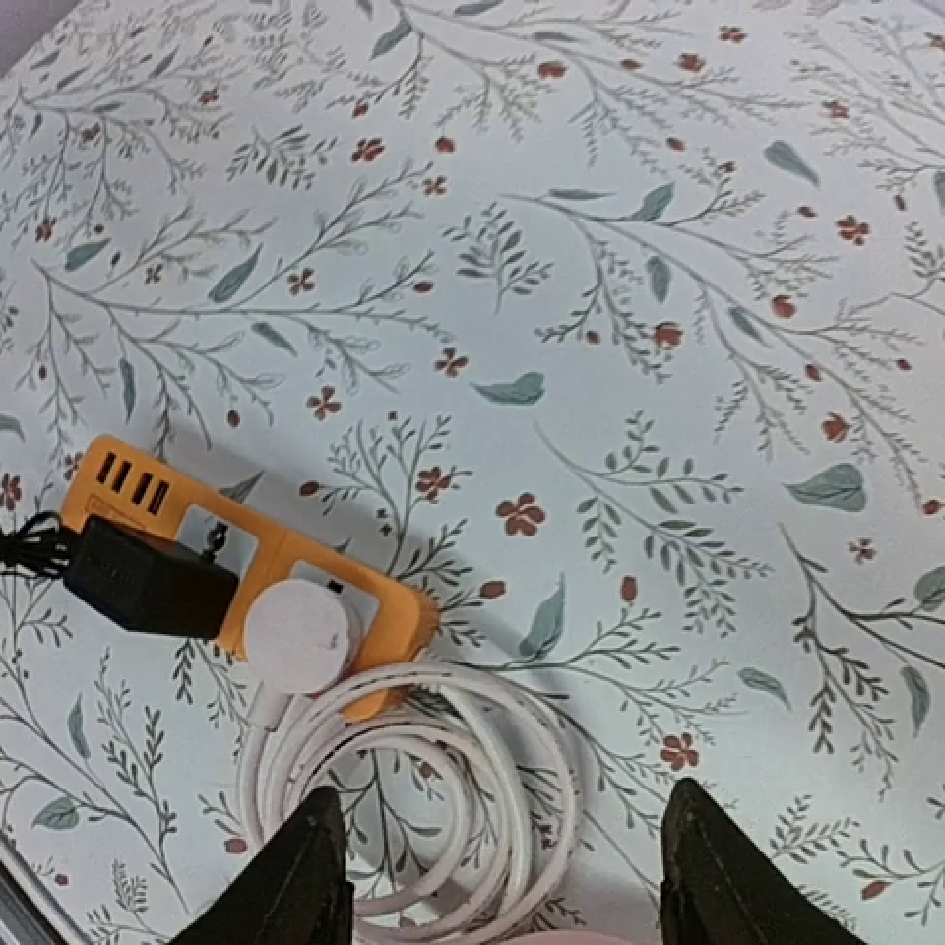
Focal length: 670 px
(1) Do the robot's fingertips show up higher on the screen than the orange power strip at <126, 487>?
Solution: no
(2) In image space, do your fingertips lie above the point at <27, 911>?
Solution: yes
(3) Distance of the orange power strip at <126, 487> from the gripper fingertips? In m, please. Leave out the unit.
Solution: 0.208
